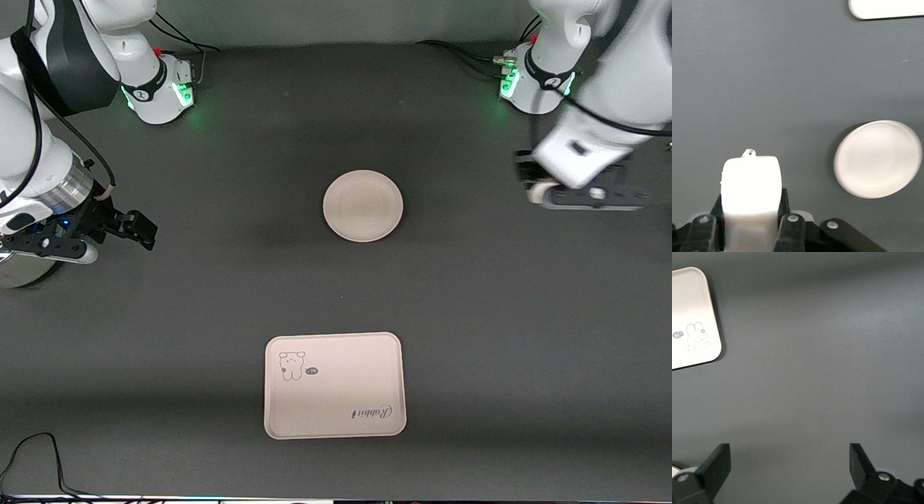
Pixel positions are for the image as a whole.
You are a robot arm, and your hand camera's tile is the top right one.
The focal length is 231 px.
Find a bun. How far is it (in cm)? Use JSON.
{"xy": [752, 187], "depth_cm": 13.1}
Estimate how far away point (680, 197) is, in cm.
59.9
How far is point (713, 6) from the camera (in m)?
0.476
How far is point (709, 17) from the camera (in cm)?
48.2
